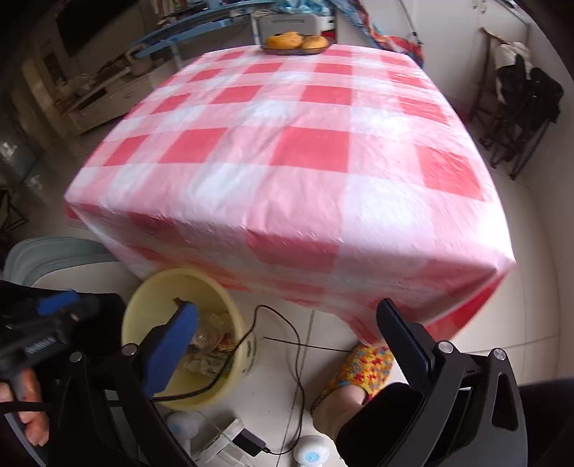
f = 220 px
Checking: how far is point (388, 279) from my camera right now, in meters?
0.148 m

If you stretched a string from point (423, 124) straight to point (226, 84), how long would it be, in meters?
0.267 m

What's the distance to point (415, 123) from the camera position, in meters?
0.173 m

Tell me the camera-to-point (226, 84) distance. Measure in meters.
0.255 m

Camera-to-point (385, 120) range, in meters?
0.177 m

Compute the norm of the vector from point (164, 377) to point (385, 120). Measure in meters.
0.251 m

